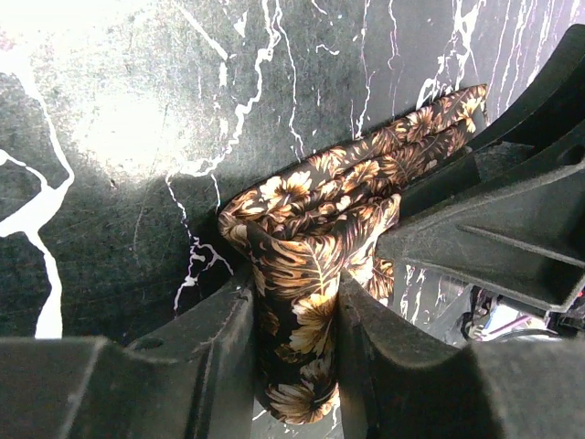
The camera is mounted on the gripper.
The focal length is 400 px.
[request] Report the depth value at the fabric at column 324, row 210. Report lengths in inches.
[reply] Estimated at 5.7 in.
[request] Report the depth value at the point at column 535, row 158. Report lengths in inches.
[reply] Estimated at 5.4 in.
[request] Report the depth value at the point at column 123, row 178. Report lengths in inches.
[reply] Estimated at 4.1 in.
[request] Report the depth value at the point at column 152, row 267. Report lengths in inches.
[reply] Estimated at 4.7 in.
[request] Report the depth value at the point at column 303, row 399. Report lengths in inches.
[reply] Estimated at 4.8 in.
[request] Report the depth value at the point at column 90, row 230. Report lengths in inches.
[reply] Estimated at 4.0 in.
